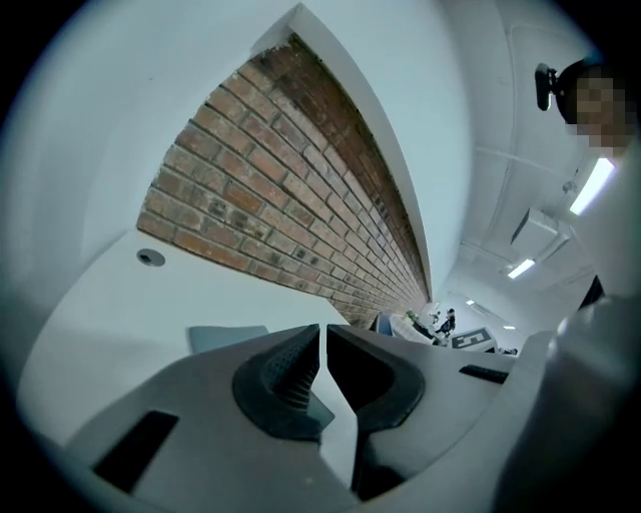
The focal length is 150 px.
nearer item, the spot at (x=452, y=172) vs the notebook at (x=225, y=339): notebook at (x=225, y=339)
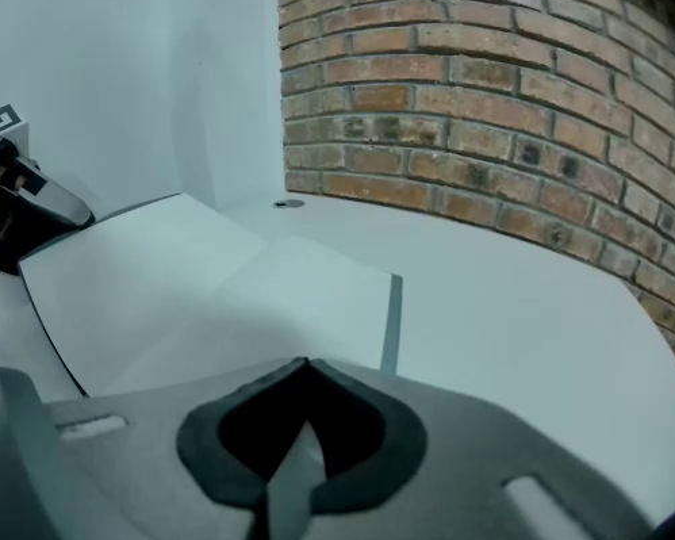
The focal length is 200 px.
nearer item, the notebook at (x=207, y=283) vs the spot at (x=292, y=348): spot at (x=292, y=348)
